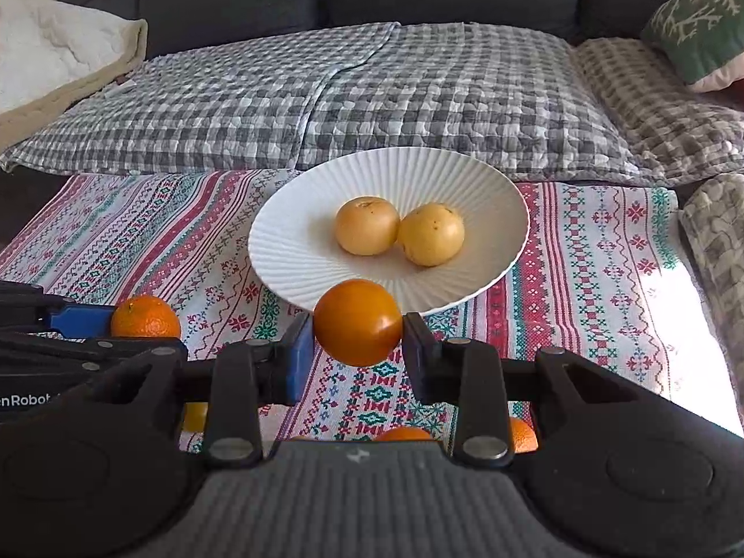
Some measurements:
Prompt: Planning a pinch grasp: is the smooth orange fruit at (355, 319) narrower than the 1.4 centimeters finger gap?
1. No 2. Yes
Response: 1. No

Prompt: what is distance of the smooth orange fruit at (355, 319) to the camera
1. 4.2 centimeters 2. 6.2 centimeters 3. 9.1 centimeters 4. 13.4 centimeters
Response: 4. 13.4 centimeters

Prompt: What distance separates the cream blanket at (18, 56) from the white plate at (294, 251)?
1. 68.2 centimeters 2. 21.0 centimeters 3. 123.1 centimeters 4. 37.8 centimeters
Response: 3. 123.1 centimeters

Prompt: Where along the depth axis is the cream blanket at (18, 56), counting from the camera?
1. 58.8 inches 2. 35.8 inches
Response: 2. 35.8 inches

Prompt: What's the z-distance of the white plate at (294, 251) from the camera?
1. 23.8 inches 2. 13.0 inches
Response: 2. 13.0 inches

